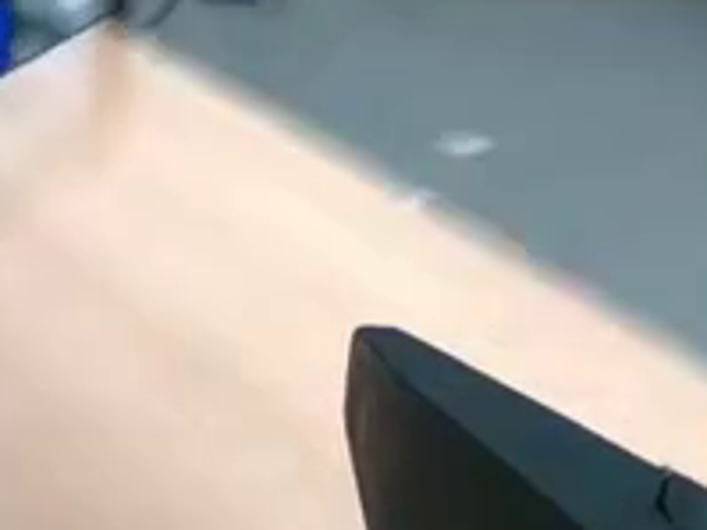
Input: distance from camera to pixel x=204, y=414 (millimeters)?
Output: 213 mm
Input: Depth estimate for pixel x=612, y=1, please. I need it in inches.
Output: 88.0 in
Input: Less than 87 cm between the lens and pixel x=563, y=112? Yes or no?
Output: no
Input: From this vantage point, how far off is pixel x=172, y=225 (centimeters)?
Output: 24.7 cm
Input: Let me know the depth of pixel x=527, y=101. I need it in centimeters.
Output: 196.7 cm
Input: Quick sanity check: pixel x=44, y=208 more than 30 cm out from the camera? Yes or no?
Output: no
